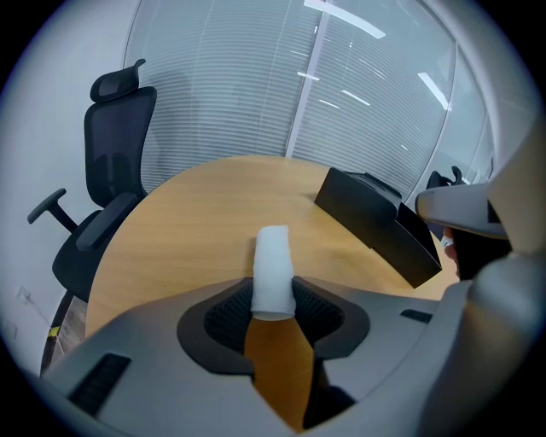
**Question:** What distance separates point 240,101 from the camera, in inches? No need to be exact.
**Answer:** Point 240,101 sits about 18 in away.

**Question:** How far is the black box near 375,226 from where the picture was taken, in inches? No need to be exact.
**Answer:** I'd say 7 in.

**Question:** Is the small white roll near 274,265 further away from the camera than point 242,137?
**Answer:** Nope

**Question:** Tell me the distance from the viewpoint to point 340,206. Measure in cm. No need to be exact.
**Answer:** 21 cm from the camera.

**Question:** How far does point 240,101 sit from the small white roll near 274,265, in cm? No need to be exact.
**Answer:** It comes to 70 cm.

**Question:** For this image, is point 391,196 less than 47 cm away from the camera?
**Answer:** Yep

